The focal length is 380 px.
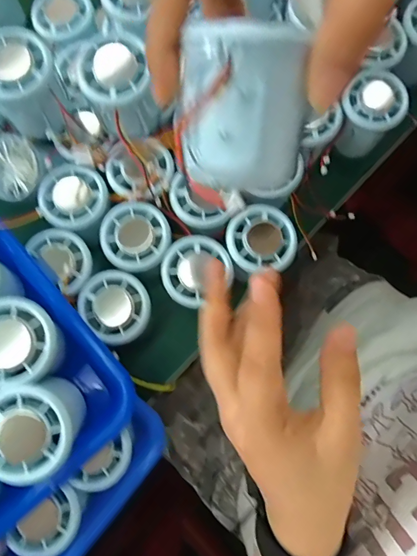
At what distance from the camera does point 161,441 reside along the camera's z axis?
316 mm

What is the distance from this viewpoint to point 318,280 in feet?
1.780

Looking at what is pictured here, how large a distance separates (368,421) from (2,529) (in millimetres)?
295

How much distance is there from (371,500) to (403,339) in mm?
203

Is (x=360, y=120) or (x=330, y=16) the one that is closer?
(x=330, y=16)

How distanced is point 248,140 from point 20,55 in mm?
226

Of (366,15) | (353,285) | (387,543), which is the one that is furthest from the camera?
(353,285)

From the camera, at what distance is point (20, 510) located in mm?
268

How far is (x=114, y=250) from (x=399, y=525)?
0.272m

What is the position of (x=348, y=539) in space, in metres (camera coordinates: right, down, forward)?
(0.092, 0.172, 0.250)

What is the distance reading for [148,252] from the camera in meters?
0.315

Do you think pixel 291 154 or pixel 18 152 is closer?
pixel 291 154

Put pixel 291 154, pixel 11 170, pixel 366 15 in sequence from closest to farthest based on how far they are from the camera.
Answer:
pixel 366 15, pixel 291 154, pixel 11 170

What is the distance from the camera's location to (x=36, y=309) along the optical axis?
245 mm

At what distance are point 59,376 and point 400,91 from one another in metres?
0.374

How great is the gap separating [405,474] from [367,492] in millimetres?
30

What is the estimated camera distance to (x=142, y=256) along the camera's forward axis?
0.314m

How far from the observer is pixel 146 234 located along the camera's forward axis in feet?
1.038

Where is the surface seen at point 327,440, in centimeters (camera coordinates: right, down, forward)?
(6.1, 8.3, 19.7)

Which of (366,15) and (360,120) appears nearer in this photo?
(366,15)

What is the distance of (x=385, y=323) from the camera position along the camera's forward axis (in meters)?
0.443

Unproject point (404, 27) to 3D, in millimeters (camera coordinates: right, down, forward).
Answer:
(179, -229, 365)

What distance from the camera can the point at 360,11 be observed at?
129 mm
